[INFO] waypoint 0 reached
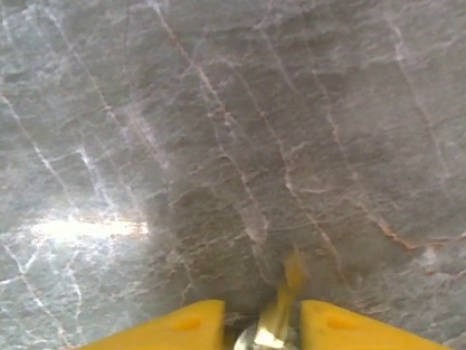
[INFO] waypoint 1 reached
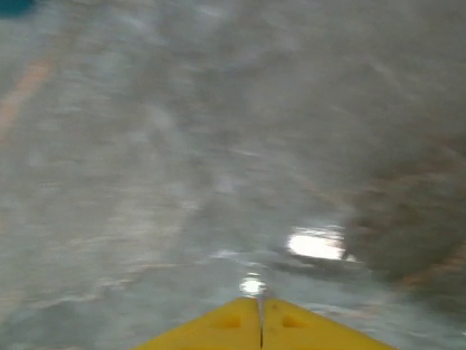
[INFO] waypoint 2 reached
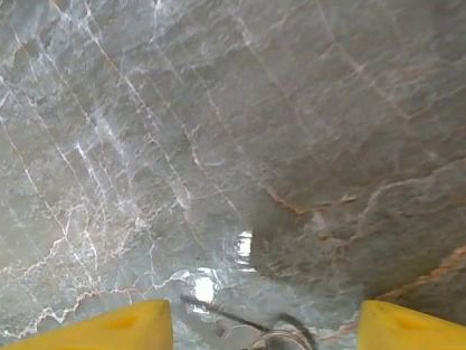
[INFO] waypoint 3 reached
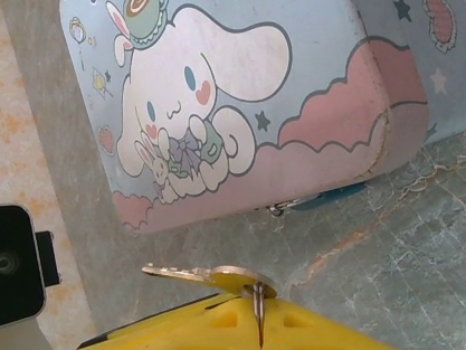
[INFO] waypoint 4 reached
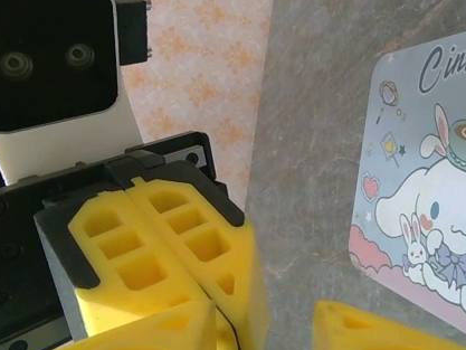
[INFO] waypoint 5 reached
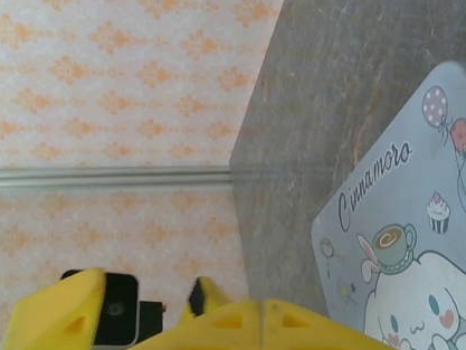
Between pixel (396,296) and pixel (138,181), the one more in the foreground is pixel (396,296).
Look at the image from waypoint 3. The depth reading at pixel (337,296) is 222 mm.
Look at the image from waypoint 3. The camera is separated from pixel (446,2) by 111 mm.
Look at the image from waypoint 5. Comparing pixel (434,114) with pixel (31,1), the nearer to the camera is pixel (434,114).
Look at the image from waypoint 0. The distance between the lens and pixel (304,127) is 80 mm.
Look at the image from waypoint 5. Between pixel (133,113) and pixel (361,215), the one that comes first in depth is pixel (361,215).
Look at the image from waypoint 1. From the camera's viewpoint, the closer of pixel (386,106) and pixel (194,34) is pixel (386,106).
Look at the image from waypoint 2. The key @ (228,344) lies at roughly 116 mm from the camera.
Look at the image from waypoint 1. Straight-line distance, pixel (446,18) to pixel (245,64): 48 mm.
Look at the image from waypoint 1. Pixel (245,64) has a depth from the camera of 107 mm.
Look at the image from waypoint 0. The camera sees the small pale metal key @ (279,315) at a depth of 92 mm.
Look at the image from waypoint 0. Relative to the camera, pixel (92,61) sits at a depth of 80 mm.
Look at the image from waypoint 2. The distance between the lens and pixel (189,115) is 102 mm.
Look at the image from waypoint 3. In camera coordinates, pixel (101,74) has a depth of 203 mm.
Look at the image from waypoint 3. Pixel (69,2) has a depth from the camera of 215 mm.
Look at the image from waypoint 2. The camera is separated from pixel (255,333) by 110 mm.
